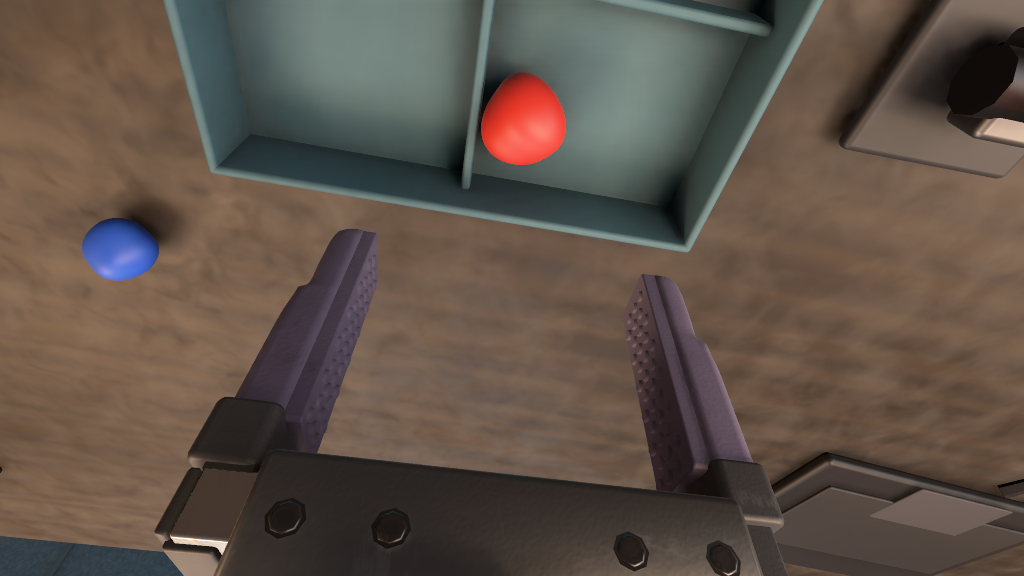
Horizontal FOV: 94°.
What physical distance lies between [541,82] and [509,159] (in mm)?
39

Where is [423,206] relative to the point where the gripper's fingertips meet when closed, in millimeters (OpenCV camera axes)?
(-46, -40, 125)

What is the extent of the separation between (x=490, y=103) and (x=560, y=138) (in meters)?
0.039

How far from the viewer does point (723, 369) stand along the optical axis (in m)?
0.413

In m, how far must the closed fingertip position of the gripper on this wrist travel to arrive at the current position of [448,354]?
0.293

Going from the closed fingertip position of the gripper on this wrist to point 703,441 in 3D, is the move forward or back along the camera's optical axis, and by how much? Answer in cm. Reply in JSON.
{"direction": "back", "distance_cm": 3.9}

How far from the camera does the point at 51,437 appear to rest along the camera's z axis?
1.734 ft

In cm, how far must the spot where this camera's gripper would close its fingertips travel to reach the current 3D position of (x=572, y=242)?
20.5

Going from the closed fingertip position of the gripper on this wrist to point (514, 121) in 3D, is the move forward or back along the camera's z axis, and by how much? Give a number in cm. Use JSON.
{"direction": "forward", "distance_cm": 9.3}

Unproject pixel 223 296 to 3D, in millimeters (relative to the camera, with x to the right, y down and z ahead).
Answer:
(-225, 7, 375)

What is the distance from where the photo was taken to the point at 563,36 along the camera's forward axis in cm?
23.5

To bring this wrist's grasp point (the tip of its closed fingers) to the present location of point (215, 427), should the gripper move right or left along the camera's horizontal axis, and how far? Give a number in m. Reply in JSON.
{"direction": "left", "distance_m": 0.044}

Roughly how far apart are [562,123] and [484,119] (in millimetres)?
39

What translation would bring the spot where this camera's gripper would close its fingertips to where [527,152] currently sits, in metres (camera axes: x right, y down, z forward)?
(0.009, -0.063, 0.103)

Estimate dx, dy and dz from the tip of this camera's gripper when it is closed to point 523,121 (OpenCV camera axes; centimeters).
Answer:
(0.6, -7.4, 9.2)

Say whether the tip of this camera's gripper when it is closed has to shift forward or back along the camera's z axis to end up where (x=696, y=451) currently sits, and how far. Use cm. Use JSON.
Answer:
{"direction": "back", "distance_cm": 4.1}

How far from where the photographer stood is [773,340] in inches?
15.23

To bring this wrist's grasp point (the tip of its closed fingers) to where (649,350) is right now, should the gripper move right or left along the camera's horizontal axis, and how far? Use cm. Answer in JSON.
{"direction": "right", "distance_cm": 3.4}

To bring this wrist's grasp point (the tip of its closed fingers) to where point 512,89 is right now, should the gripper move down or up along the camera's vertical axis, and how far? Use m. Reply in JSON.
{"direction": "up", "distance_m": 0.089}

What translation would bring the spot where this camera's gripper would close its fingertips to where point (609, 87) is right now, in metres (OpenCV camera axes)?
(0.052, -0.101, 0.120)
